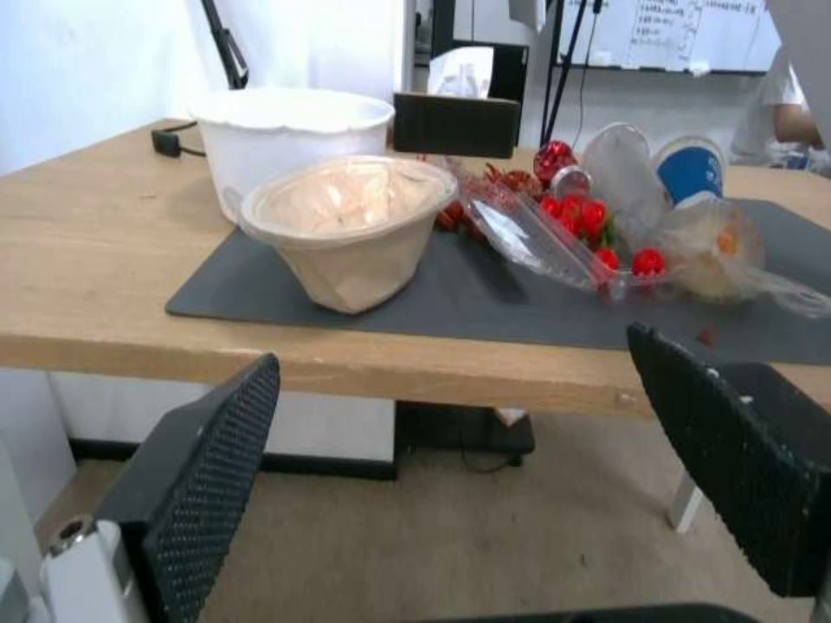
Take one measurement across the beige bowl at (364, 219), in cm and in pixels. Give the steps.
Actual size ~ 12.1 cm
Edge pixels: (312, 167), (415, 270)
Size in pixels = sqrt((415 - 312)**2 + (270 - 167)**2) = 146 px
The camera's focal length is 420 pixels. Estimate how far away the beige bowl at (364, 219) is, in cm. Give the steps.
Distance = focal length * actual size / size in pixels = 420 * 12.1 / 146 = 34.8 cm
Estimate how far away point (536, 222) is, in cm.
42.3
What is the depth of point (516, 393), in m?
0.281
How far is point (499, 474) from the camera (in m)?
1.198
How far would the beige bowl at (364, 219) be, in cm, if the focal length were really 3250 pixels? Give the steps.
Distance = focal length * actual size / size in pixels = 3250 * 12.1 / 146 = 269.3 cm
